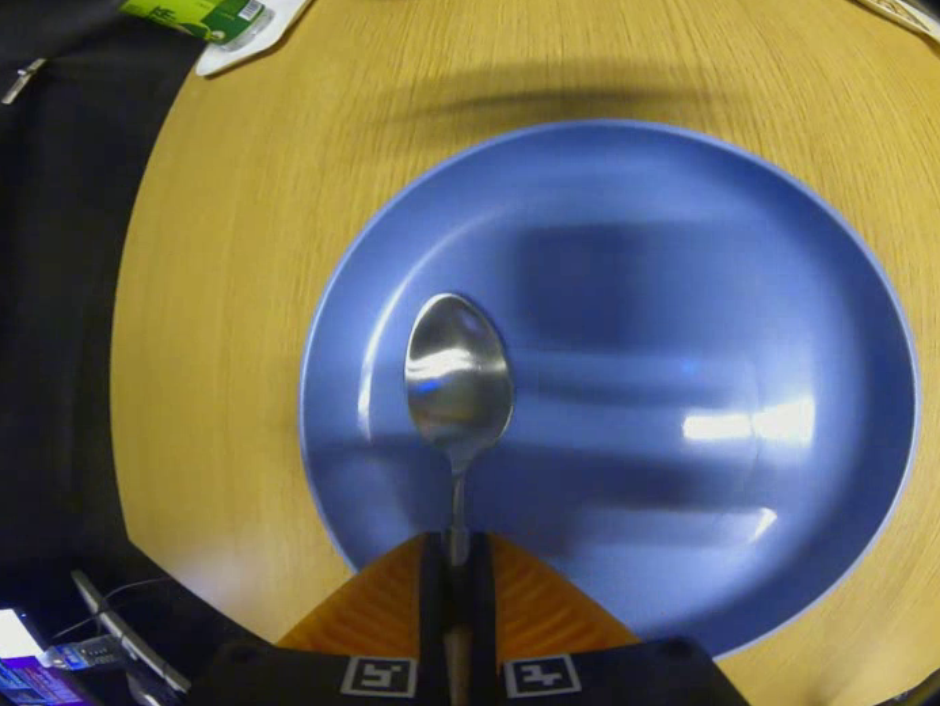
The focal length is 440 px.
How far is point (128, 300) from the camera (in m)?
0.306
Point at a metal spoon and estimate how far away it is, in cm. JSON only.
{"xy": [455, 359], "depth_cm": 15.6}
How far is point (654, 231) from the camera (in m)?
0.131
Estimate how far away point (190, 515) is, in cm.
26.8
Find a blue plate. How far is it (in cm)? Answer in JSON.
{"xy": [696, 467], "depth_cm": 12.9}
